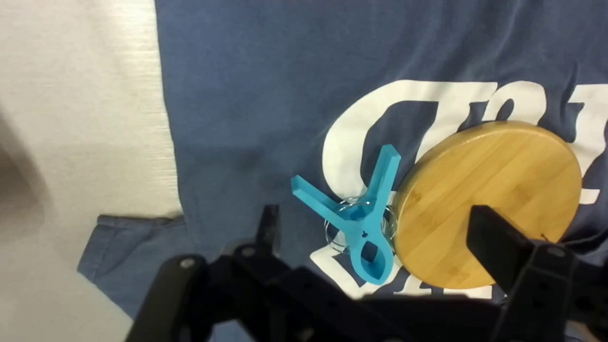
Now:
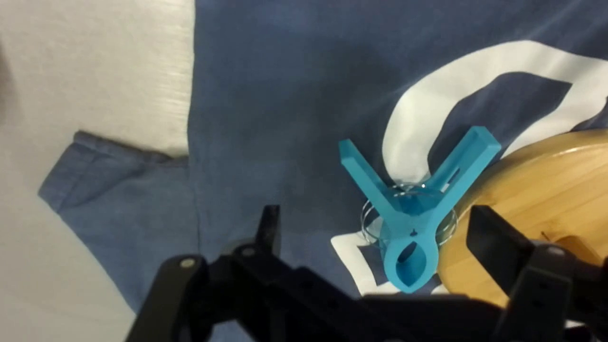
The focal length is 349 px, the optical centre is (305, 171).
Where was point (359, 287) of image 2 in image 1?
[346, 290]
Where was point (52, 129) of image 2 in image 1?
[80, 218]
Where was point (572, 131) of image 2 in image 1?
[458, 131]
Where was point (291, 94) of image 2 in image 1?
[247, 153]
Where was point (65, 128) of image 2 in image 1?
[90, 215]
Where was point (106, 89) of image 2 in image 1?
[115, 180]
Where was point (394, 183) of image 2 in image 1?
[342, 200]
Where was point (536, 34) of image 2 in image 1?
[402, 75]
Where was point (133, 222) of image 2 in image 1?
[152, 277]
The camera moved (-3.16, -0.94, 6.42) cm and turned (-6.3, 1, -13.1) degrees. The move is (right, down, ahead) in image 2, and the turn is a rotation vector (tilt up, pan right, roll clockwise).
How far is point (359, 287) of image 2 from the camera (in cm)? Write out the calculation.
In image 1: (346, 290)
Lens distortion: small
With the camera's turn undone = (346, 290) rotated by (6.3, -1, 13.1) degrees = (316, 254)
Shift in x = 316 - 359 = -43 px
Pixels from centre = 316 - 305 = 11 px
Depth = (focal length * move right - pixels from centre * move ahead) / shift = (349 * (-3.16) - 11 * 6.42) / (-43) = (-1102.84 - 70.62) / (-43) = -1173.46 / (-43) = 27.3 cm
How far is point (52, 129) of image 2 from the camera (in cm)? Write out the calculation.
In image 1: (80, 218)
Lens distortion: small
With the camera's turn undone = (80, 218) rotated by (6.3, -1, 13.1) degrees = (71, 127)
Shift in x = 71 - 52 = 19 px
Pixels from centre = 71 - 305 = -234 px
Depth = (focal length * move right - pixels from centre * move ahead) / shift = (349 * (-3.16) - (-234) * 6.42) / 19 = (-1102.84 - (-1502.28)) / 19 = 399.44 / 19 = 21.0 cm
